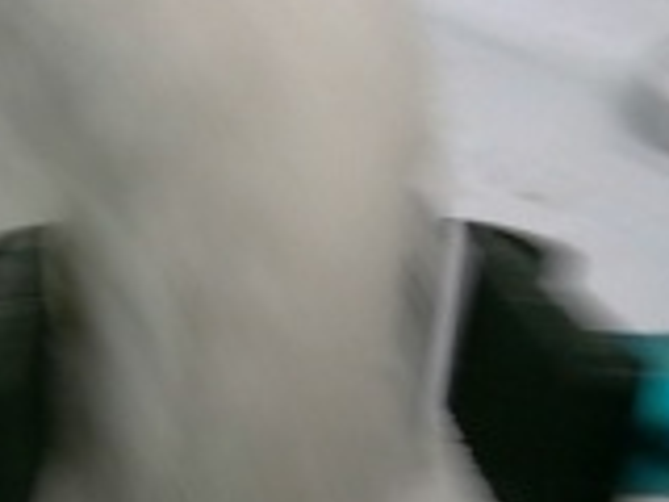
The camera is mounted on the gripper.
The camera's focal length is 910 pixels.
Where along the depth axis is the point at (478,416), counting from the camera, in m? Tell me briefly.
The camera is 0.103m from the point at (478,416).
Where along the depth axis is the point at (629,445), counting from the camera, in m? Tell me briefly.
The camera is 0.087m from the point at (629,445).
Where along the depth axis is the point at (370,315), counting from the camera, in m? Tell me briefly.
The camera is 0.105m from the point at (370,315).
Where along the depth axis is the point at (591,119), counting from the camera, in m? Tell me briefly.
The camera is 0.298m from the point at (591,119).
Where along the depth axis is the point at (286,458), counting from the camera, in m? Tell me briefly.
The camera is 0.101m from the point at (286,458).
